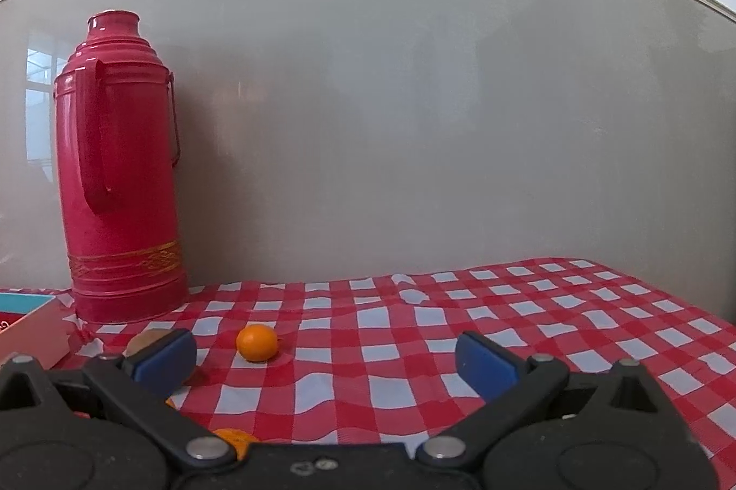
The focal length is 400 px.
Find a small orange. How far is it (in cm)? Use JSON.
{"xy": [255, 340], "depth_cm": 32.5}
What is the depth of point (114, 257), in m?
0.403
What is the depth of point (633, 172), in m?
0.544
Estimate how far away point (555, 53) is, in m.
0.512
